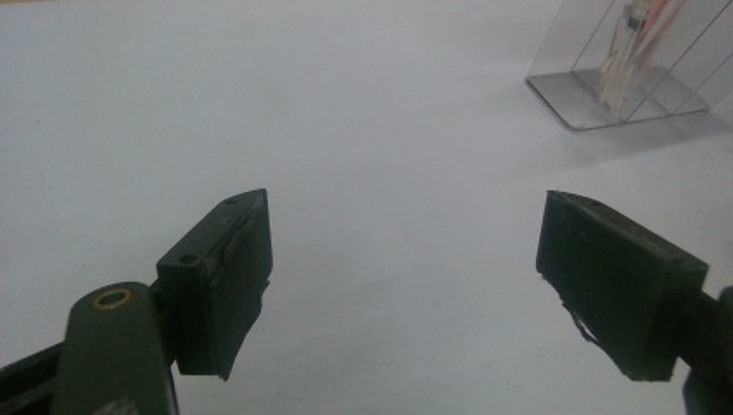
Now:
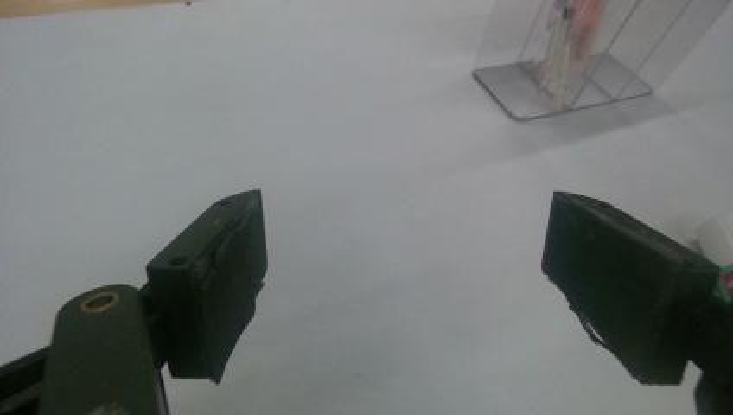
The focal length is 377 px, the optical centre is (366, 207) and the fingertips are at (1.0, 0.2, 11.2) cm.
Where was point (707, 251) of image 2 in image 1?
out of view
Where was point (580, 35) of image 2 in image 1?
[646, 48]
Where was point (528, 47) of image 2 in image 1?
[583, 56]
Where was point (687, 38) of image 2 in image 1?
out of view
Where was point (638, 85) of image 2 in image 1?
[696, 102]
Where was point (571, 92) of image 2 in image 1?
[630, 105]
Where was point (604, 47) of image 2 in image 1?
[671, 63]
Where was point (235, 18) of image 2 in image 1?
[289, 10]
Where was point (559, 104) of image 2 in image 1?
[616, 116]
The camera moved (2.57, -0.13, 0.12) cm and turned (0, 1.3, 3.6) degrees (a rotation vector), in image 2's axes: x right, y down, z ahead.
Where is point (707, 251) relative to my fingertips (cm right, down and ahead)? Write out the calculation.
Match in image 1: out of view, so can't triangulate
Depth by eye ~ 17.9 cm
Right of the camera ~ 16.4 cm
Down from the camera ~ 2.1 cm
From the fingertips = (right, down, depth) - fingertips = (16.4, 2.1, 17.9) - (1.0, 0.2, 11.2) = (15.4, 1.9, 6.7) cm
If I closed now, would that point be between the fingertips? no
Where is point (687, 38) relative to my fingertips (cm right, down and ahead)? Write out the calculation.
Match in image 1: out of view, so can't triangulate
Depth by eye ~ 23.1 cm
Right of the camera ~ 19.9 cm
Down from the camera ~ -10.5 cm
From the fingertips = (right, down, depth) - fingertips = (19.9, -10.5, 23.1) - (1.0, 0.2, 11.2) = (18.9, -10.7, 11.9) cm
If I closed now, would that point be between the fingertips? no
